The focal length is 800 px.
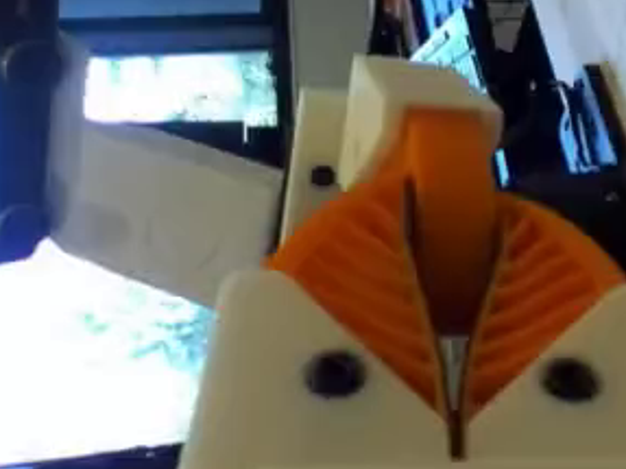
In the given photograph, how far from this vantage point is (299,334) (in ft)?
0.481

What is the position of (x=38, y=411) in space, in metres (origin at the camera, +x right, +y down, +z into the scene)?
(-0.759, 0.491, 2.459)

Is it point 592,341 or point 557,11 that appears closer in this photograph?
point 592,341

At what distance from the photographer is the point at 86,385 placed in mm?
2516

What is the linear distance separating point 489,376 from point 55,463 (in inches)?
80.12

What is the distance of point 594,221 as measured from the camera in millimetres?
416

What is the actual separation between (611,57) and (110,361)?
2.294m

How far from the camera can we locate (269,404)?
13.5 cm

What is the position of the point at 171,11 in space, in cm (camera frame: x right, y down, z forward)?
(-54.9, -87.6, 319.3)

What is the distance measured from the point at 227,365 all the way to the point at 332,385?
0.059 feet

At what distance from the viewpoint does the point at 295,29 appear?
303.9 cm

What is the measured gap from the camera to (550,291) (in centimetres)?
16.0

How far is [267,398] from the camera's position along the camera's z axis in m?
0.136

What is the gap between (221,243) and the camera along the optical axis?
309 mm

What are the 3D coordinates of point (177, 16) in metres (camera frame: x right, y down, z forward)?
(-0.523, -0.859, 3.190)

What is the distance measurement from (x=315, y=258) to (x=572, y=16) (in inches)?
16.01

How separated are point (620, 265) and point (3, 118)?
0.304m

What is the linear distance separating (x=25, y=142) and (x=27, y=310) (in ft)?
7.926

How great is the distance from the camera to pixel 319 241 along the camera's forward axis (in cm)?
16.9
